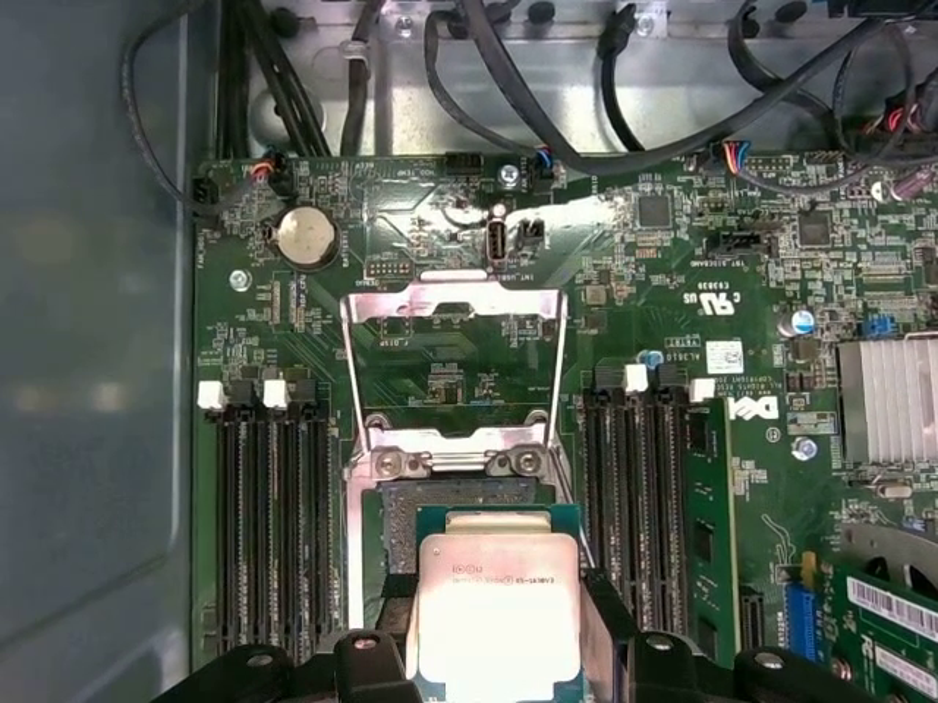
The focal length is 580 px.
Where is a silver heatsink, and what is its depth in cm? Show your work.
Pixel: (887, 377)
Opposite edges: (888, 340), (888, 462)
Apparent size = 462 − 340 = 122 px
Real size ≈ 4.0 cm
Distance = focal length × real size ÷ apparent size = 580 × 4.0 ÷ 122 = 19.0 cm
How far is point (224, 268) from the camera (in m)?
0.202
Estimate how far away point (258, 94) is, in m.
0.224
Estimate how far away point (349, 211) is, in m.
0.205
